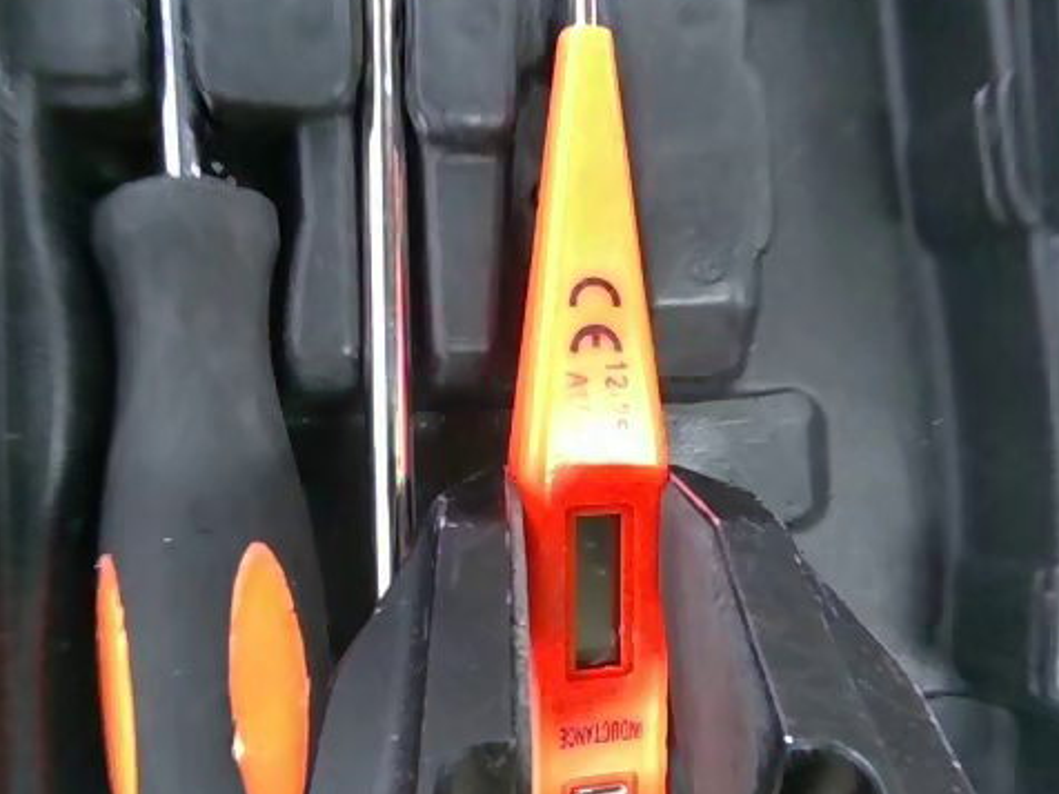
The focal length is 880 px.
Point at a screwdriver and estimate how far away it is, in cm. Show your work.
Position in the image: (588, 463)
Endpoints: (512, 438), (664, 438)
Span in the image = 664 − 512 = 152 px
True span ≈ 1.6 cm
Distance from the camera = focal length × true span ÷ span in the image = 880 × 1.6 ÷ 152 = 9.3 cm
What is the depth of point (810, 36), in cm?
12.4
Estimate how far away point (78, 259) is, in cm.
9.4
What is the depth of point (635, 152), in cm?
10.2
